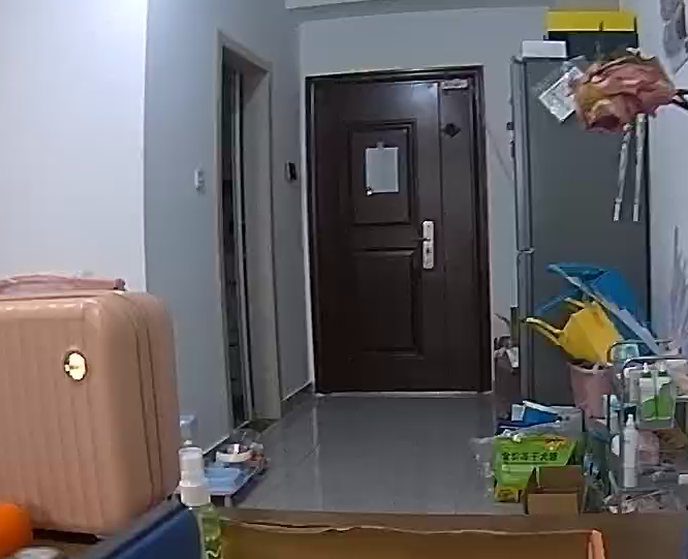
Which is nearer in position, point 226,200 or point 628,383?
point 628,383

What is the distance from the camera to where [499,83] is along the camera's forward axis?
187.79 inches

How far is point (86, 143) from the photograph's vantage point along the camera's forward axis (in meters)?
2.992

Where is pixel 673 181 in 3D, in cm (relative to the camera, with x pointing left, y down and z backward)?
(-113.1, -35.5, -248.6)

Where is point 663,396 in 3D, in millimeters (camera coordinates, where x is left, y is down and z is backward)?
(-869, 316, -1957)

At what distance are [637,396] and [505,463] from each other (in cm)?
95.7

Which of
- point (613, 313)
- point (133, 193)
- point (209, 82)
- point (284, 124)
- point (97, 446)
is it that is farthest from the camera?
point (284, 124)

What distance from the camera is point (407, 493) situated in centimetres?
304.1

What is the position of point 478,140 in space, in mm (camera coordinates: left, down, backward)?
(-849, -900, -4833)

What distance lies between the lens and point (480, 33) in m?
4.776

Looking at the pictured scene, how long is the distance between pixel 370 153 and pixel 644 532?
14.641 feet

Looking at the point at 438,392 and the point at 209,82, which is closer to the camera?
the point at 209,82

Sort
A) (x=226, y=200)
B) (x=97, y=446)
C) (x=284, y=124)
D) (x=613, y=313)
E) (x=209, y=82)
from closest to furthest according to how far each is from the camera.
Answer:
1. (x=97, y=446)
2. (x=613, y=313)
3. (x=209, y=82)
4. (x=226, y=200)
5. (x=284, y=124)

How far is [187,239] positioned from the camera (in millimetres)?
3381

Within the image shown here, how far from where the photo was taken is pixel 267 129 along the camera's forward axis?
444.7cm

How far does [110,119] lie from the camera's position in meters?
2.968

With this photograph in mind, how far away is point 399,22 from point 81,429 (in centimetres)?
462.3

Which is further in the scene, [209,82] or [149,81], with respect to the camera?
[209,82]

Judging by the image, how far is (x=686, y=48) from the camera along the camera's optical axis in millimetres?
2088

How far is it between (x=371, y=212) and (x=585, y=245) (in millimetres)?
2126

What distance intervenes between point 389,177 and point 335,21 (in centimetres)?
113.3

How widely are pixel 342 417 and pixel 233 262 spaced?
3.666 feet

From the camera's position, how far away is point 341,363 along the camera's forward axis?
5.071 metres
